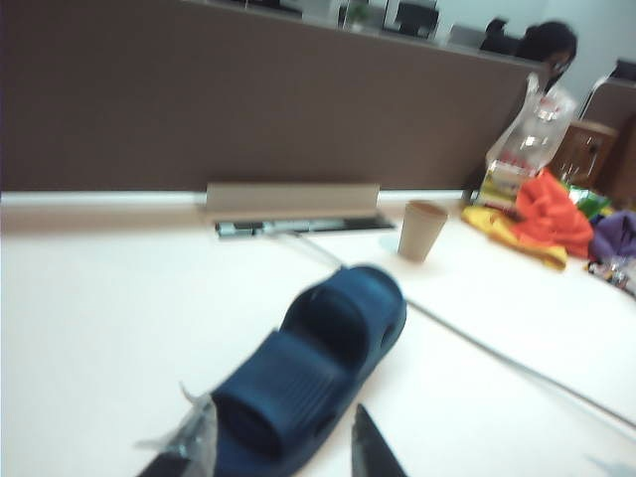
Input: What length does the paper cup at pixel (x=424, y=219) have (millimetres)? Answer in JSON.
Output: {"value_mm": 108}
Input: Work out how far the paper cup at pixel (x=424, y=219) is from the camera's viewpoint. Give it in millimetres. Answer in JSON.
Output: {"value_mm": 768}
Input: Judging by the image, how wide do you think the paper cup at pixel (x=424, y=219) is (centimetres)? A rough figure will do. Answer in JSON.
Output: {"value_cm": 6}
